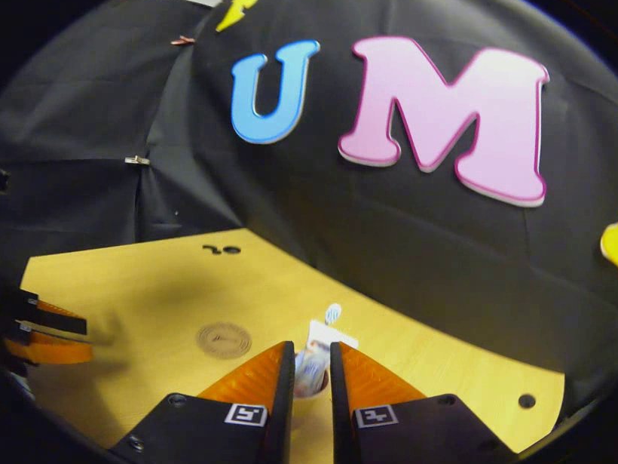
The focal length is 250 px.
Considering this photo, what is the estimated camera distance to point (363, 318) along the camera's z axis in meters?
0.455

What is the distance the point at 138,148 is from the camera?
0.798 metres

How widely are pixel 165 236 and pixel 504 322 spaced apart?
1.222m

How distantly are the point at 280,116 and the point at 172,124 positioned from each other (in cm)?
63.0

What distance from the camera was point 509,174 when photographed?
0.812ft

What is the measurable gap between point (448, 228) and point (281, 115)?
45.0 cm

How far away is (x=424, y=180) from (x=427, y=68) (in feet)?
0.743

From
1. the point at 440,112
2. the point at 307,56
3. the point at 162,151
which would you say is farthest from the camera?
the point at 162,151

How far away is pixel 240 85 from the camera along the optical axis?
563mm

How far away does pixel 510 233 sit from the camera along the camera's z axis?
268mm

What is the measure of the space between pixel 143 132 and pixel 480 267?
1.240 m

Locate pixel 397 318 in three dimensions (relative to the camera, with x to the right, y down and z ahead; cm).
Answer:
(18.8, 20.8, 46.1)

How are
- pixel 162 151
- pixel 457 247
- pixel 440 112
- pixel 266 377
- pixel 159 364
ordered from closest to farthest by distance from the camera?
1. pixel 266 377
2. pixel 159 364
3. pixel 440 112
4. pixel 457 247
5. pixel 162 151

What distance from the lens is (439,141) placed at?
1.018ft

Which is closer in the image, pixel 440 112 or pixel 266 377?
pixel 266 377

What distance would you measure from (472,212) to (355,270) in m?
0.299

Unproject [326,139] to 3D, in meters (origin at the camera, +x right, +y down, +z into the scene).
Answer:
(0.035, -0.212, 0.459)

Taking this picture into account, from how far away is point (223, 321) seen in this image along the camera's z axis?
38.4 cm

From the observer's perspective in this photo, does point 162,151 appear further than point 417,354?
Yes

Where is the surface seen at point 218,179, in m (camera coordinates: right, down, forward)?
(-0.331, -0.216, 0.825)

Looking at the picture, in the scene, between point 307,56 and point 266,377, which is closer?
point 266,377

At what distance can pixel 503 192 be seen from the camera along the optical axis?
10.30 inches

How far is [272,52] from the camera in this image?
0.453 m
